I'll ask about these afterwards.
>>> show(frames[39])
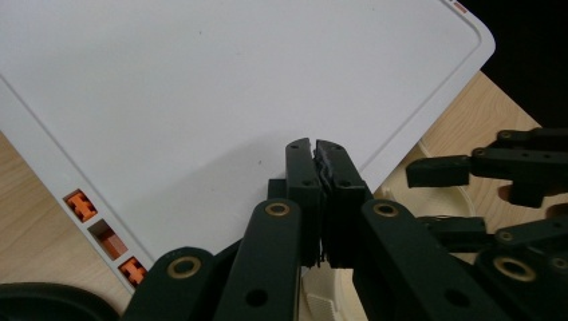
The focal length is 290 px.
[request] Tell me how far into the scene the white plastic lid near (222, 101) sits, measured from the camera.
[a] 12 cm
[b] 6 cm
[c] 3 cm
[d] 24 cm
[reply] a
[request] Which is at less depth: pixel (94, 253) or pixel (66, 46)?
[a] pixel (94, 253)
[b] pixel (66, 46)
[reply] b
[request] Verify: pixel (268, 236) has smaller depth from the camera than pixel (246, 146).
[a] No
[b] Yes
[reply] b
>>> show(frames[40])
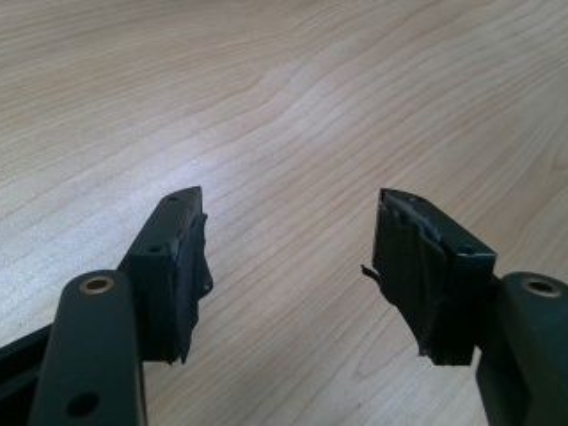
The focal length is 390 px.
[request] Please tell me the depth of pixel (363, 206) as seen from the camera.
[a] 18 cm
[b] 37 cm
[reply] a
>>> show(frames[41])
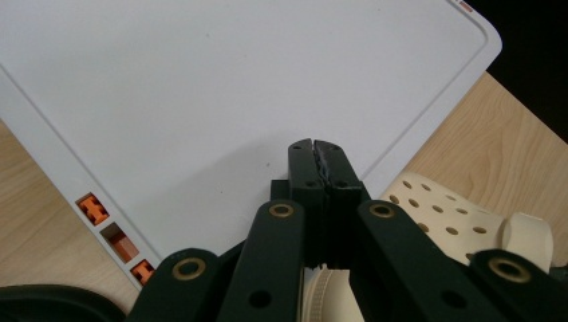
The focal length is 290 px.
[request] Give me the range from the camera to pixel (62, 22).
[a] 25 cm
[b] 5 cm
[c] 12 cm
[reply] c
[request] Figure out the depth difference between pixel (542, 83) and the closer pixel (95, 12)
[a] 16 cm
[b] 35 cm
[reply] b
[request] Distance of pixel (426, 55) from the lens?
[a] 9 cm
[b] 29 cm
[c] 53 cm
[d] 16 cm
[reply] d
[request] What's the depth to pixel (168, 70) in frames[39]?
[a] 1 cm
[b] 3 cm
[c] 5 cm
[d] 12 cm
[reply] d
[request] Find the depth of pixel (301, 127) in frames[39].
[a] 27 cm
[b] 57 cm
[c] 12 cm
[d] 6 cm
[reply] c
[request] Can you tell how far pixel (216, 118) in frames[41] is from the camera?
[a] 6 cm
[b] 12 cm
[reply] b
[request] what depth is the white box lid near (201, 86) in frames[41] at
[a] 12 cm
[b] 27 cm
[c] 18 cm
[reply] a
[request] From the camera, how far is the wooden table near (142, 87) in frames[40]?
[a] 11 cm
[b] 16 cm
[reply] b
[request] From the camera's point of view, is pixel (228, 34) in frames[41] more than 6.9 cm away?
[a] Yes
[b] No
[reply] a
